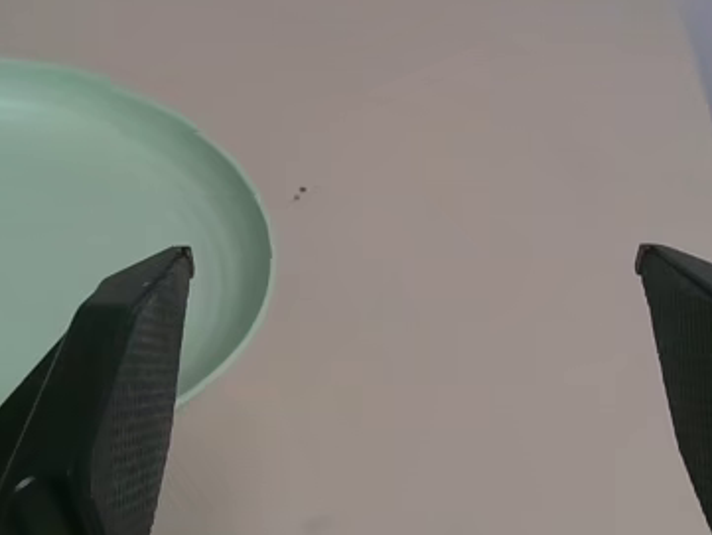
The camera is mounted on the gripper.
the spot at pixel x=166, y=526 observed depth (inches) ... 9
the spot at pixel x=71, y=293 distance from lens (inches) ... 11
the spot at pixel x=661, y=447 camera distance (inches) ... 12
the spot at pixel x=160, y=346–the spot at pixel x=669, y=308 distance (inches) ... 3
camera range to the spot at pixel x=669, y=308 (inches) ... 5
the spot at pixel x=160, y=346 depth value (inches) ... 4
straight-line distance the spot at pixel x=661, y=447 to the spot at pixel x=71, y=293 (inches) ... 9
